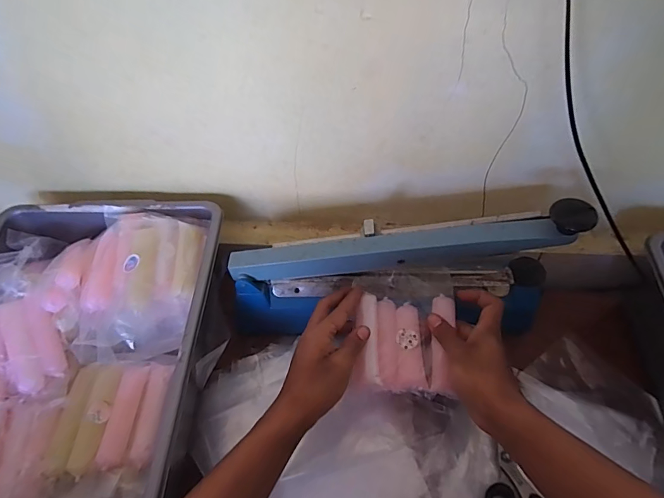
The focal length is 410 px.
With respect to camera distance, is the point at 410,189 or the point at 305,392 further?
the point at 410,189

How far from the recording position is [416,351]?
0.465 m

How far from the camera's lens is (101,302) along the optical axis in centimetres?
49.6

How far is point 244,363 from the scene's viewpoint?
54.5 centimetres

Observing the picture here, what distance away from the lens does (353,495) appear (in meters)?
0.464

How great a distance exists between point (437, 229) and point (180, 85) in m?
0.338

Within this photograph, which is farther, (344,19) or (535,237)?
(535,237)

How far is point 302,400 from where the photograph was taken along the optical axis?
1.325ft

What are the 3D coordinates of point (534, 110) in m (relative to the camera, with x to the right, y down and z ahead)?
(0.227, -0.155, 0.464)

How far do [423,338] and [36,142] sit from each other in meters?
0.558

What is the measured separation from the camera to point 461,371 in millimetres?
414

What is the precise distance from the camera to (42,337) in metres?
0.477

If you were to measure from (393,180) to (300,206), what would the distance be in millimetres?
143

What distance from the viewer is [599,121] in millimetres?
458

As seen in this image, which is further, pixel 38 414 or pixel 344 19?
pixel 38 414

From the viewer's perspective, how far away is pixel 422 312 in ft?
1.630

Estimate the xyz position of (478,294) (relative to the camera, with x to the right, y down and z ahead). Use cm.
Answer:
(17.1, 5.3, 48.1)

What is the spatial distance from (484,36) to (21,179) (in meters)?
0.634

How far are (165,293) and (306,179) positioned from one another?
0.235m

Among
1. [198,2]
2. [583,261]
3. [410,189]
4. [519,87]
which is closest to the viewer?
[198,2]

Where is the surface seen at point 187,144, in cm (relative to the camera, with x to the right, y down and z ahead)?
(-18.3, -13.3, 52.4)

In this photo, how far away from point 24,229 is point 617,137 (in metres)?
0.768

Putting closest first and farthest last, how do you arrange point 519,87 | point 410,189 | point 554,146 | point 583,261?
point 519,87 < point 554,146 < point 410,189 < point 583,261
